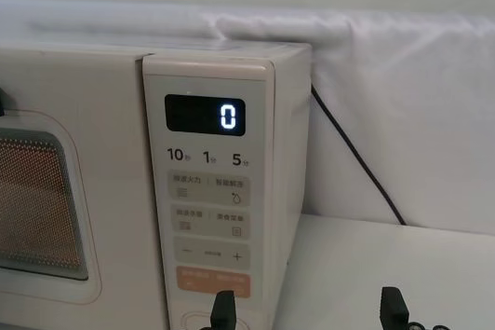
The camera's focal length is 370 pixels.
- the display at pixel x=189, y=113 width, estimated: 2 cm.
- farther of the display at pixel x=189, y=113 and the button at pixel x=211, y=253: The button.
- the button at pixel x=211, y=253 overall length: 6 cm.
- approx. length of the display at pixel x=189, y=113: 5 cm.
